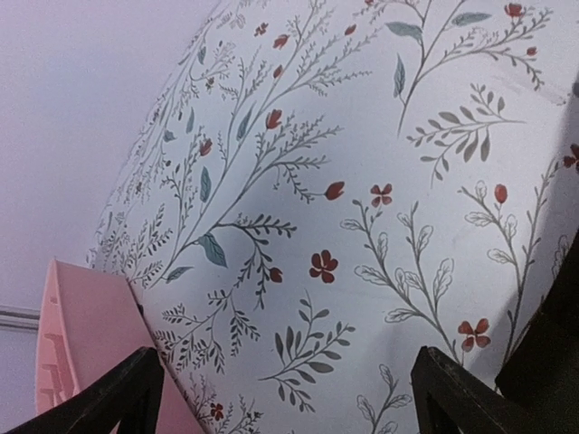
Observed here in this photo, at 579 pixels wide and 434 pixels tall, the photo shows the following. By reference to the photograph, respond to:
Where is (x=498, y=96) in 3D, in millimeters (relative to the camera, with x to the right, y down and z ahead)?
(96, -53, 111)

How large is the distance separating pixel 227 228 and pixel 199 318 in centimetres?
6.9

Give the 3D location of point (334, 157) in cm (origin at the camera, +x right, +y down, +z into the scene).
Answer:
(2.5, -2.9, 16.3)

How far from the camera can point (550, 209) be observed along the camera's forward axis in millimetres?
91

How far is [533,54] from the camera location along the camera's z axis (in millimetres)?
101

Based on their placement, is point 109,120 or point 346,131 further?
point 109,120

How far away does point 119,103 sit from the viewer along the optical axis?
1.094 ft

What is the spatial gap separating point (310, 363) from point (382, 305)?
49mm

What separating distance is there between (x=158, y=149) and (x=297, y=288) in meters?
0.23

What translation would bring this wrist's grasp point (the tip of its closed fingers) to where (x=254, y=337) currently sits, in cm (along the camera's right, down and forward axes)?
(-1.9, 2.1, 7.6)

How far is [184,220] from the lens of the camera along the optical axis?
243mm

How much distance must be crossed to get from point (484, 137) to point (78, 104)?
1.315 ft

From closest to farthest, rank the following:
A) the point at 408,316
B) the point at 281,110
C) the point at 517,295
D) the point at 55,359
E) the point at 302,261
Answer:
the point at 517,295 < the point at 408,316 < the point at 302,261 < the point at 281,110 < the point at 55,359

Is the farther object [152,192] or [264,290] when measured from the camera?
[152,192]

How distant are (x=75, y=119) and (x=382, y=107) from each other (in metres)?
0.35

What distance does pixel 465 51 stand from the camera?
0.407 feet

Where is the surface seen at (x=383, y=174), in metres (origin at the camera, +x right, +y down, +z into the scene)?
(0.046, -0.019, 0.143)

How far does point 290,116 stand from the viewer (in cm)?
19.1

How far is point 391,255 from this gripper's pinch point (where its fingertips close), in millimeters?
68

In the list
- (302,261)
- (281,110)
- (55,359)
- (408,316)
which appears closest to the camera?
(408,316)

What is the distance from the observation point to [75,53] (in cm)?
26.5

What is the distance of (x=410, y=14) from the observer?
149 millimetres

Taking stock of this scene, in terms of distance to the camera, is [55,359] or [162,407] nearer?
[162,407]

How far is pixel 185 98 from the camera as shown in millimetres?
298

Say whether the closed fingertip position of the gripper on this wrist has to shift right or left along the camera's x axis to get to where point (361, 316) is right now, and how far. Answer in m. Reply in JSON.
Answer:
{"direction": "right", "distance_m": 0.034}

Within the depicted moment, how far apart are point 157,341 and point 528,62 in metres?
0.32

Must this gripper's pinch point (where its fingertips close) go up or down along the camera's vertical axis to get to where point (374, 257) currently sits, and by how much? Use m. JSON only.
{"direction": "up", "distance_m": 0.031}
